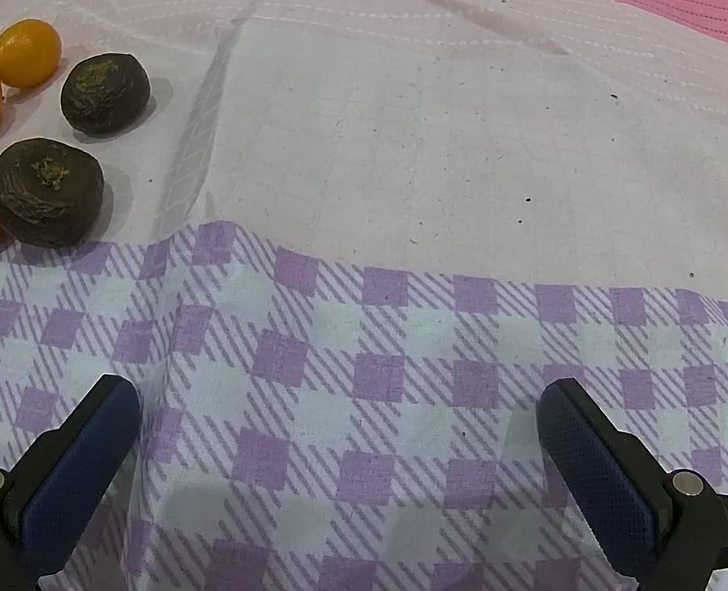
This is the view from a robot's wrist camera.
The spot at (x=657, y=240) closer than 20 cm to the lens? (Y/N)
Y
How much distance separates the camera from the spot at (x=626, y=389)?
About 11.9 cm
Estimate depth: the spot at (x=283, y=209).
About 13.8 cm
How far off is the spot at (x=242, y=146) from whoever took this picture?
About 14.2 cm
